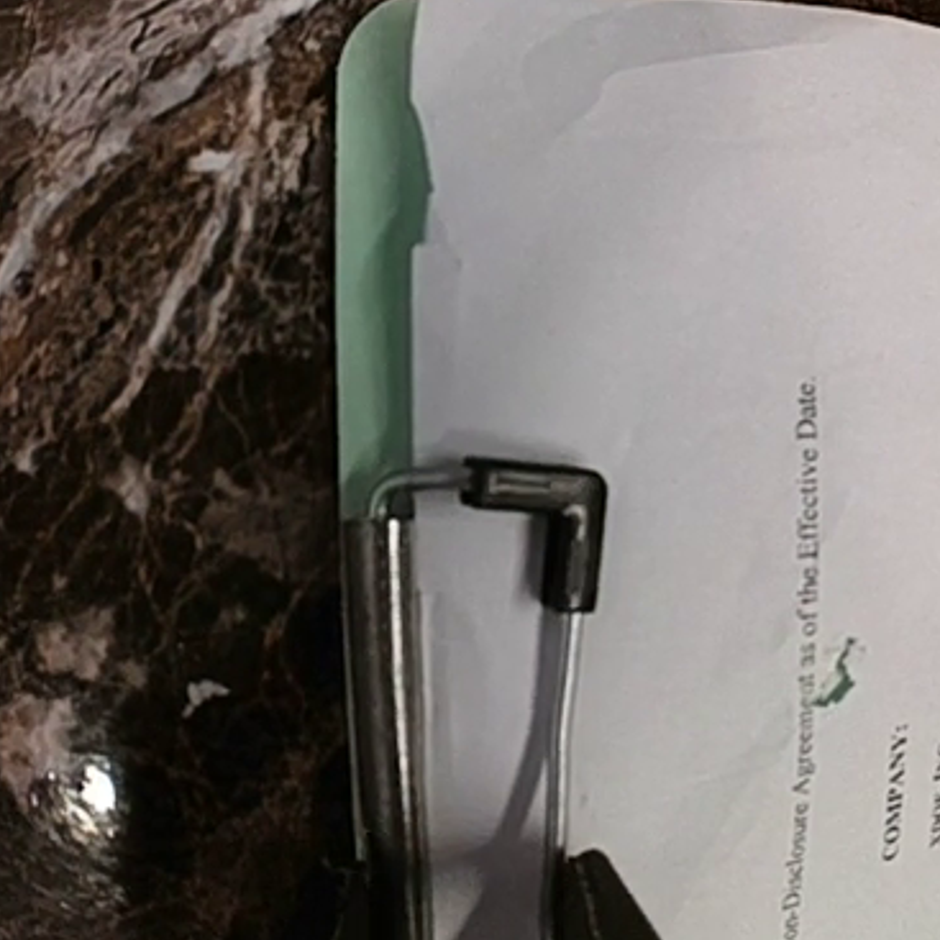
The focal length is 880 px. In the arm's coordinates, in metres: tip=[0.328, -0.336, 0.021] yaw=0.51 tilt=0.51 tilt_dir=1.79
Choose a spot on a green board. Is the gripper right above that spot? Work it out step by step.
Green board: at (380, 193)
Spot straight below the gripper: (467, 891)
Offset right in the picture ≈ -0.008 m
Offset up in the picture ≈ 0.082 m
Picture right, in the arm's axes = (cos(yaw), sin(yaw)) = (cos(0.51), sin(0.51)) = (0.873, 0.488)
Picture up, in the arm's axes = (-sin(yaw), cos(yaw)) = (-0.488, 0.873)
Move = offset right × picture right + offset up × picture up = -0.008 × (0.873, 0.488) + 0.082 × (-0.488, 0.873) = (-0.047, 0.068) m
New position = tip + move = (0.328, -0.336) + (-0.047, 0.068) = (0.281, -0.268) m
Distance to move = √((-0.047)² + 0.068²) = 0.083 m
Lined up (within 0.02 m)? 0.083 ≥ 0.02, so no
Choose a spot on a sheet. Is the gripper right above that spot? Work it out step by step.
Sheet: at (846, 280)
Spot straight below the gripper: (467, 891)
Offset right in the picture ≈ 0.048 m
Offset up in the picture ≈ 0.072 m
Picture right, in the arm's axes = (cos(yaw), sin(yaw)) = (cos(0.51), sin(0.51)) = (0.873, 0.488)
Picture up, in the arm's axes = (-sin(yaw), cos(yaw)) = (-0.488, 0.873)
Move = offset right × picture right + offset up × picture up = 0.048 × (0.873, 0.488) + 0.072 × (-0.488, 0.873) = (0.007, 0.086) m
New position = tip + move = (0.328, -0.336) + (0.007, 0.086) = (0.335, -0.250) m
Distance to move = √(0.007² + 0.086²) = 0.086 m
Lined up (within 0.02 m)? 0.086 ≥ 0.02, so no
